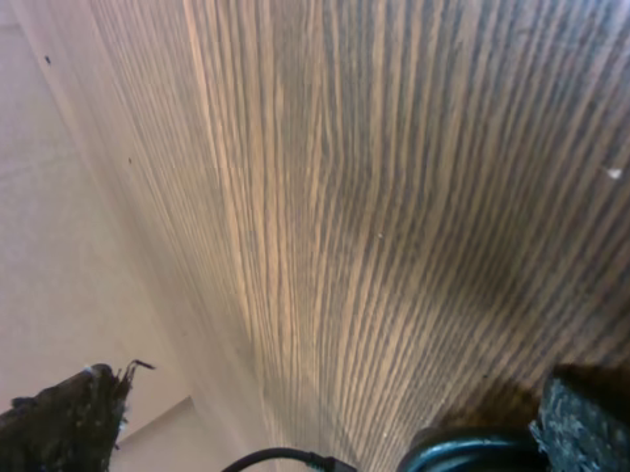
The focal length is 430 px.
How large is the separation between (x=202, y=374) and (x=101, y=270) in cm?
22.2

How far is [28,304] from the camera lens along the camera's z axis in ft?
1.983

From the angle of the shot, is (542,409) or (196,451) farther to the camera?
(196,451)

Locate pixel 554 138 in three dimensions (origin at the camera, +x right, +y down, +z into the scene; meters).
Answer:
(0.040, -0.016, 0.069)

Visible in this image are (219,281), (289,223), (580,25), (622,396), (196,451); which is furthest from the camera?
(196,451)

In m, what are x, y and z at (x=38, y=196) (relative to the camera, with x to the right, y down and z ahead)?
(-0.333, -0.049, 0.530)

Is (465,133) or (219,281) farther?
(219,281)

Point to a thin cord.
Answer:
(281, 454)

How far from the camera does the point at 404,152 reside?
98mm

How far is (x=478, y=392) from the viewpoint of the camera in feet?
0.388

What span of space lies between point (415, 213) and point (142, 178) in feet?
0.875

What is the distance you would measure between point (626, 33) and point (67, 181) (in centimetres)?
60.0

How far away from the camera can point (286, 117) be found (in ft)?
0.426

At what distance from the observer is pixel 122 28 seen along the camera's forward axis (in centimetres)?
20.5

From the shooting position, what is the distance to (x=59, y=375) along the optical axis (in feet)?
2.335

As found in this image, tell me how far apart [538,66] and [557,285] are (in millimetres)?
42

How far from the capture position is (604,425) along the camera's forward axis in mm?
70

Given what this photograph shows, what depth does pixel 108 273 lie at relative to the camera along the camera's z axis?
65.9 centimetres
